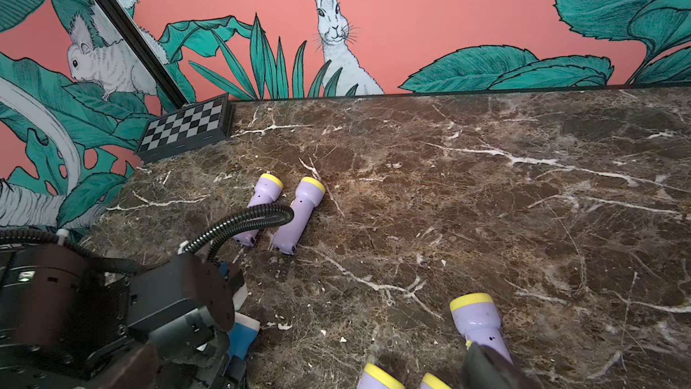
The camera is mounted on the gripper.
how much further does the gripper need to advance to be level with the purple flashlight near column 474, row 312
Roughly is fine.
Approx. 0.18 m
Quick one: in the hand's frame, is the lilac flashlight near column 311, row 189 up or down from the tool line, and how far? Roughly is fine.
0.15 m down
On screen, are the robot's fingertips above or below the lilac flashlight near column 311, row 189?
Below
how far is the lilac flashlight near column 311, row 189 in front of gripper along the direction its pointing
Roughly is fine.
Approx. 0.39 m
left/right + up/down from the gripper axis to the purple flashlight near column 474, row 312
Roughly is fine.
0.18 m right, 0.18 m down
